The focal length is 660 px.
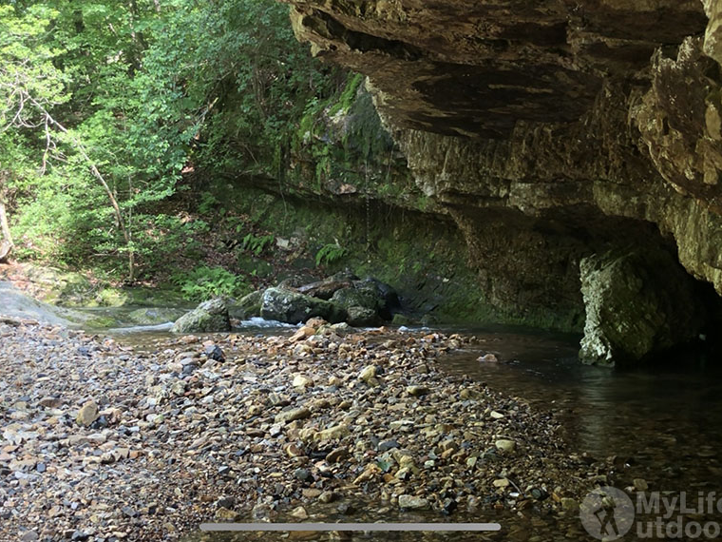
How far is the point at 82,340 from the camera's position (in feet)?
35.6

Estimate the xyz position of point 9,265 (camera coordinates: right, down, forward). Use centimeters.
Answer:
(-964, -14, 1781)

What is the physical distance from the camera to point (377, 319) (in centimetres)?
1374

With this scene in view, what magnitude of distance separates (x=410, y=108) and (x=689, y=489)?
596cm

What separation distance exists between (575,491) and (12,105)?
1741 centimetres

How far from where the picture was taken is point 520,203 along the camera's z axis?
10142 mm

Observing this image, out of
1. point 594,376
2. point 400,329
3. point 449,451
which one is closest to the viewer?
point 449,451

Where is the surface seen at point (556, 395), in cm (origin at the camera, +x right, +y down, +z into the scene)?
(219, 139, 740)

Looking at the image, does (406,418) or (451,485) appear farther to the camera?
(406,418)

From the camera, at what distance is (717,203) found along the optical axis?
5057mm

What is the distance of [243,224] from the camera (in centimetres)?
2064

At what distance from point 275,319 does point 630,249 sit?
705 centimetres

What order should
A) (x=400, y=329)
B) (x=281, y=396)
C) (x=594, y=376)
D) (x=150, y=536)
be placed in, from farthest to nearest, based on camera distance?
(x=400, y=329) > (x=594, y=376) > (x=281, y=396) > (x=150, y=536)

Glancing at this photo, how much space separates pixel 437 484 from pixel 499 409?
1.99 metres

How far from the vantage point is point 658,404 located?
23.0ft

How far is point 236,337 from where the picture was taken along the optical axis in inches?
450

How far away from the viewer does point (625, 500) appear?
4545 mm

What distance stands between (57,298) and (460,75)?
1283cm

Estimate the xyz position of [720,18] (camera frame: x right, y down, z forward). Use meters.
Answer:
(1.31, -0.92, 2.41)

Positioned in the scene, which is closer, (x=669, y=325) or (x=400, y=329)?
(x=669, y=325)

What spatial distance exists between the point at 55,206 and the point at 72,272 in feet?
6.00

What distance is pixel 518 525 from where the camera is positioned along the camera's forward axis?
4250 mm

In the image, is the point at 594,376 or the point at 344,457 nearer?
the point at 344,457
